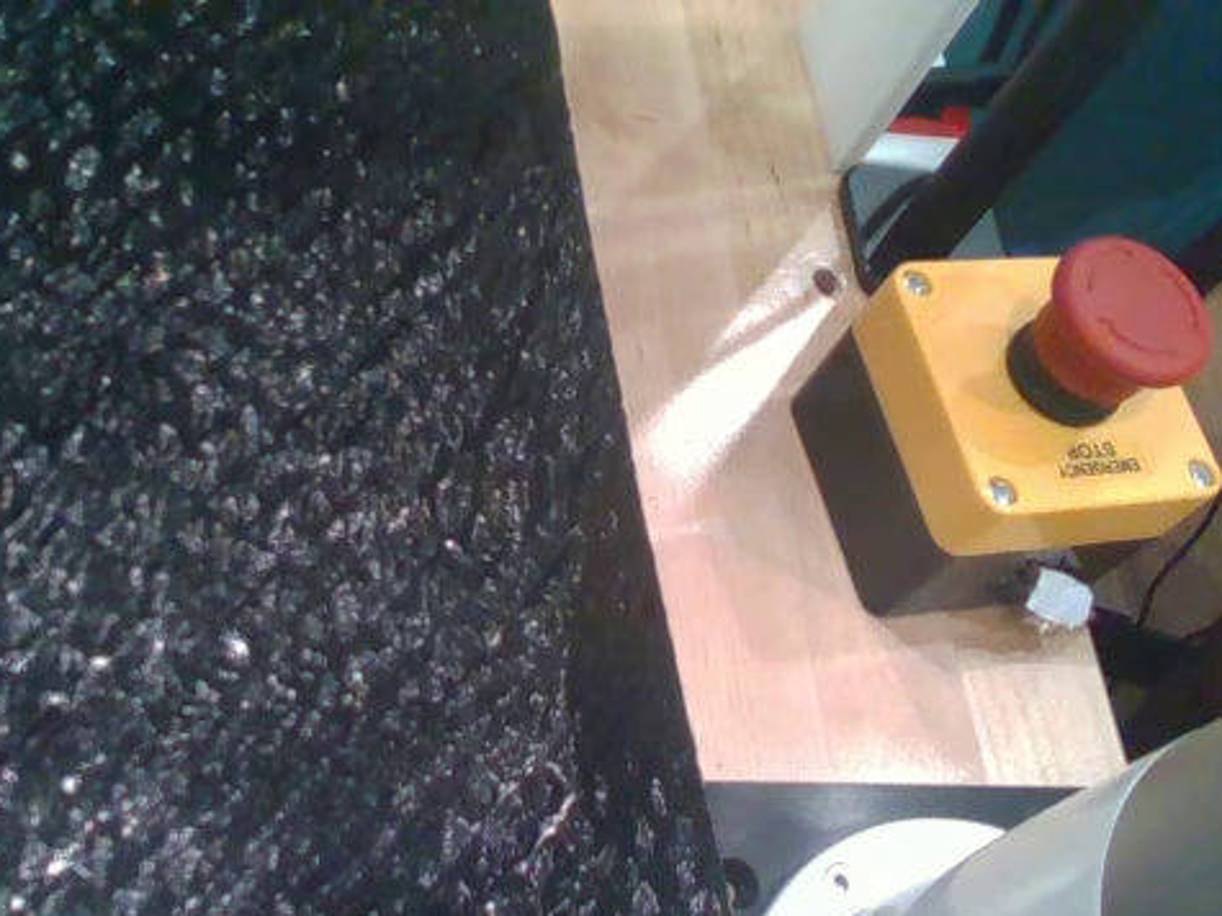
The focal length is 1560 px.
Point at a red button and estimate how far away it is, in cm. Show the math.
Position in the image: (1122, 322)
Edge pixels: (1057, 265), (1177, 385)
Span in the image = √((1177 - 1057)² + (385 - 265)²) = 170 px
Actual span ≈ 3.7 cm
Depth = focal length · actual span / span in the image = 1560 · 3.7 / 170 = 34.0 cm
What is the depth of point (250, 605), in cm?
25.4
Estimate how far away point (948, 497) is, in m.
0.365
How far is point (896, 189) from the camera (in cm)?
46.2
